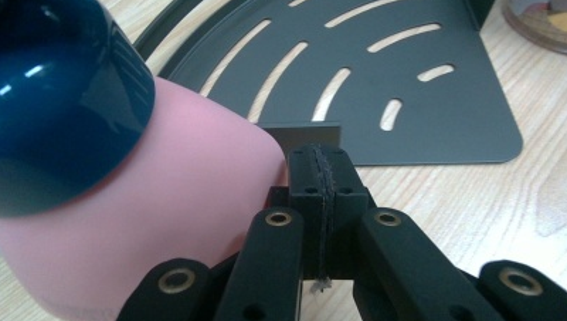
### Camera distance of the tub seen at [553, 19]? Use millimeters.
The depth is 183 millimeters.

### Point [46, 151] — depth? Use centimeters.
Maybe 6.5 centimeters.

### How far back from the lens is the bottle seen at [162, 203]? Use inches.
3.5 inches.

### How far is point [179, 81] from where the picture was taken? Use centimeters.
Estimated at 21.7 centimeters.

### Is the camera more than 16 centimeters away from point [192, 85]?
yes

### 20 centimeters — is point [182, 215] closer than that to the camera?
yes

